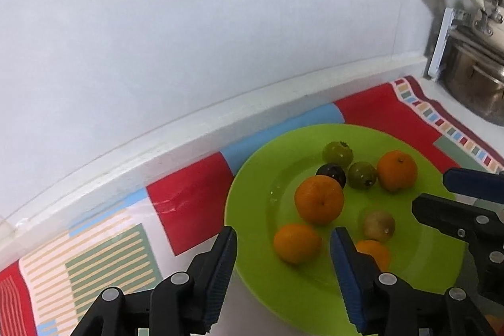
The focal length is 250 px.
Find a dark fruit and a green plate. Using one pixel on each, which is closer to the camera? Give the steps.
Dark fruit: at (331, 170), depth: about 21.5 cm
Green plate: at (302, 294), depth: about 15.6 cm
Comparison: 15.6 < 21.5
Closer: green plate
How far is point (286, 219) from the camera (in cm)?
20.5
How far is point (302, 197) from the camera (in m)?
0.189
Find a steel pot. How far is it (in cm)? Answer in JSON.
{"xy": [480, 82], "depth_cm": 30.6}
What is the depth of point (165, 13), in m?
0.145
